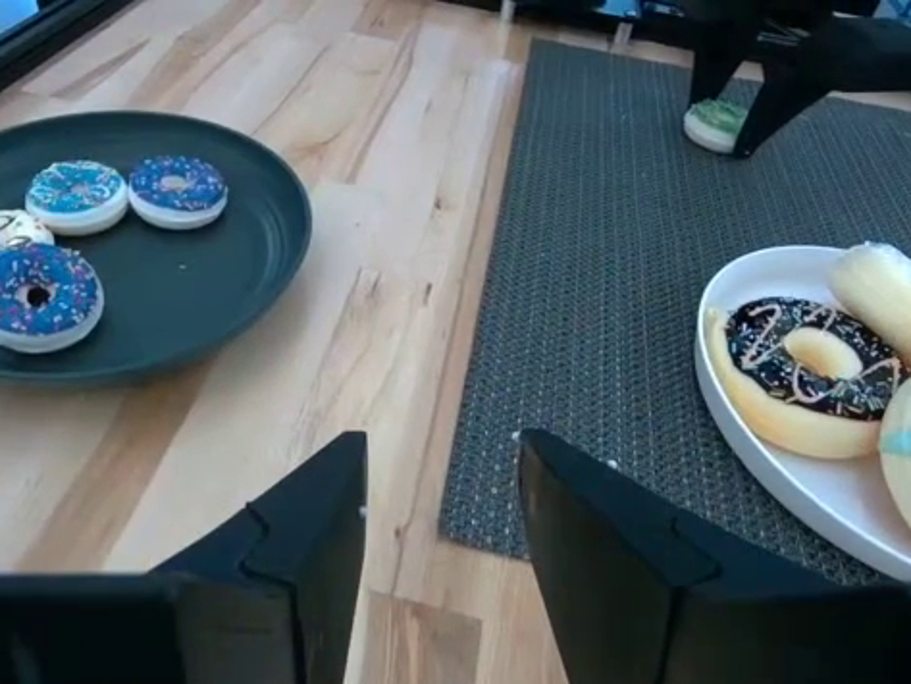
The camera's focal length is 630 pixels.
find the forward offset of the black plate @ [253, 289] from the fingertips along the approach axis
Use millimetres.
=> Still 189 mm.
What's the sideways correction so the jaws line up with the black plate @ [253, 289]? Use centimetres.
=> Best guess: 7.6 cm left.
